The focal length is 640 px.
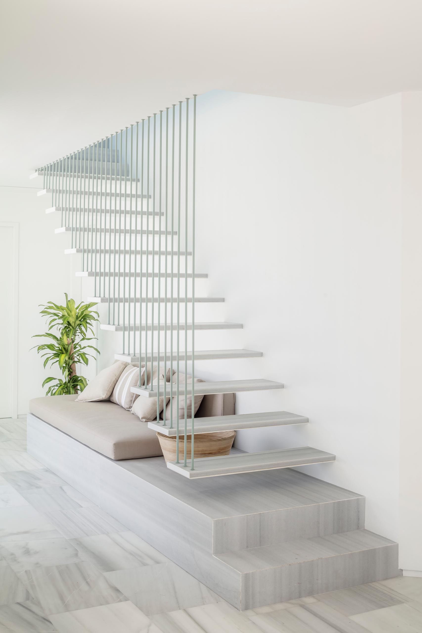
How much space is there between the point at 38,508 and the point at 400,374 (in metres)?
2.41

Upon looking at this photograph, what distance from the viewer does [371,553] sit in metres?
3.03

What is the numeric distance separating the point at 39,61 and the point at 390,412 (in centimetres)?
229

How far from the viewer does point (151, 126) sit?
213 inches

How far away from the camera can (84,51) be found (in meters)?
2.62

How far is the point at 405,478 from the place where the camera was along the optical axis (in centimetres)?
308

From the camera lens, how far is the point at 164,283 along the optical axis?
17.6 feet

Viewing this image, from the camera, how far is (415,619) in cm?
269

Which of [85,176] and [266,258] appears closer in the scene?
[266,258]

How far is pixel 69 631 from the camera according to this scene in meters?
2.55

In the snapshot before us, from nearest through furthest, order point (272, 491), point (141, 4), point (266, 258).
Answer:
point (141, 4) → point (272, 491) → point (266, 258)

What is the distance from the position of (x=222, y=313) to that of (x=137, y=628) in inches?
95.3

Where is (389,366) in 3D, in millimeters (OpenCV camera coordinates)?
(870, 244, 3129)

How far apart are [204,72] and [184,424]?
70.2 inches

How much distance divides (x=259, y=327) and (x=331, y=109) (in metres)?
1.40

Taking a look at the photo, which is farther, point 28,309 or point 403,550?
point 28,309

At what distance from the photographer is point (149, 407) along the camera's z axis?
4426 mm

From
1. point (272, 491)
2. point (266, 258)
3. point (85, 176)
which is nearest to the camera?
point (272, 491)

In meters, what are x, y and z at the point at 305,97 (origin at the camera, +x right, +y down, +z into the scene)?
(0.47, -1.08, 3.18)

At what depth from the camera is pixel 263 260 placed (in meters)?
4.09

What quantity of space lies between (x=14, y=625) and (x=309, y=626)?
1.20 meters

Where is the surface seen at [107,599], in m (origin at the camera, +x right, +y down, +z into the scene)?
(-0.45, 1.24, 2.83)
